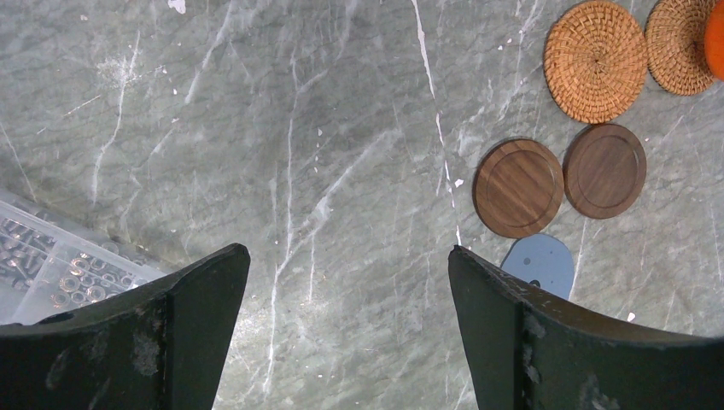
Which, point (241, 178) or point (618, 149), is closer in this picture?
point (241, 178)

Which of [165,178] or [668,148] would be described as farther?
[668,148]

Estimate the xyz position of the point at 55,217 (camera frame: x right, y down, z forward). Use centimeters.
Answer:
(-21.7, 0.7, 25.9)

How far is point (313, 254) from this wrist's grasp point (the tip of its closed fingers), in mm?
164

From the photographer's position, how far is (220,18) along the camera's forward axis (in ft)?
0.894

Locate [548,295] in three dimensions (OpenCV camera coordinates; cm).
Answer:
(4.7, 2.2, 9.2)

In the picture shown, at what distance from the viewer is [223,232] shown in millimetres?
292

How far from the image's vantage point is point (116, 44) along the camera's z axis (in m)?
0.262

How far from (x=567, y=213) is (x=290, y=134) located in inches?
10.54

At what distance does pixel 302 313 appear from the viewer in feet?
1.026

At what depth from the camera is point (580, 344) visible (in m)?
0.063

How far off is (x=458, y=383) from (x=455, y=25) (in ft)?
1.066

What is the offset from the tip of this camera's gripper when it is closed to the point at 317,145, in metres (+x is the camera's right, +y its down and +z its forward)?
(-0.029, -0.067, 0.149)

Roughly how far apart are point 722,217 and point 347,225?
1.323 ft

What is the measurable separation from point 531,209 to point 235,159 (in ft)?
0.860

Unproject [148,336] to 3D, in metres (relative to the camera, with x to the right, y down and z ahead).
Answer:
(-0.045, 0.028, 0.078)

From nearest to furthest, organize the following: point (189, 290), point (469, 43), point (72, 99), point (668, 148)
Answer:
point (189, 290), point (72, 99), point (469, 43), point (668, 148)

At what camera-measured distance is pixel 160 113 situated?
0.896 feet

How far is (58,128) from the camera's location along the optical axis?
0.261 meters

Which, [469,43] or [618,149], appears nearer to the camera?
[469,43]

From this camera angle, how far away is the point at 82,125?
264 millimetres

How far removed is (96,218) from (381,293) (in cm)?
23.2

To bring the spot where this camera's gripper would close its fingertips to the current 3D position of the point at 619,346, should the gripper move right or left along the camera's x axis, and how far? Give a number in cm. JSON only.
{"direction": "right", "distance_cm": 4.4}

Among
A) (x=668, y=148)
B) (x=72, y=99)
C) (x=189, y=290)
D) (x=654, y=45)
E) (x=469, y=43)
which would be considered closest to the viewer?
(x=189, y=290)

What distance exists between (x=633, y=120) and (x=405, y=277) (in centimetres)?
26.9

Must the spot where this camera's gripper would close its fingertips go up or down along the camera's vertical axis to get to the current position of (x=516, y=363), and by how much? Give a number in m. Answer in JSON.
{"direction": "down", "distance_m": 0.019}

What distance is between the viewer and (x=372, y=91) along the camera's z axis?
30.1 centimetres
